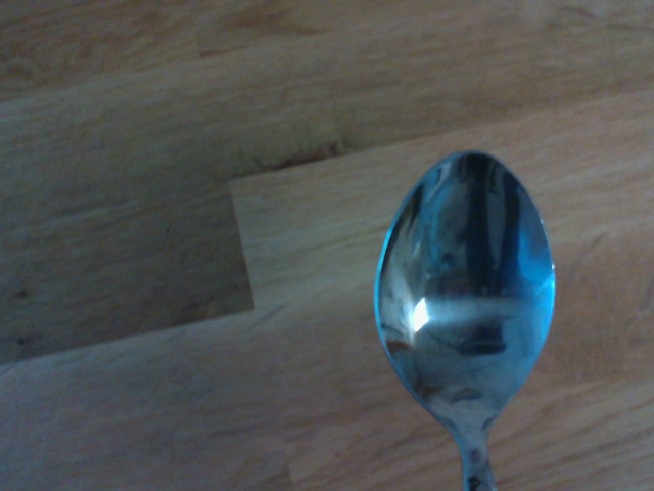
Q1. I'd like the distance from the camera to the spot at (637, 237).
[1] 17.3 in
[2] 8.6 in
[3] 4.2 in
A1. [2]

Q2. Would you say the spot at (94, 120) lies more than 4 in from where the camera is?
[1] Yes
[2] No
A2. [1]

Q3. What's the length of the vector from the spot at (151, 109) to the spot at (624, 55)?
[1] 29.3 in
[2] 6.8 in
[3] 3.3 in
[4] 14.2 in
A3. [2]

Q4. How far is the spot at (94, 120) from the spot at (637, 237)?
[1] 1.0 in
[2] 7.8 in
[3] 4.0 in
[4] 2.0 in
A4. [2]

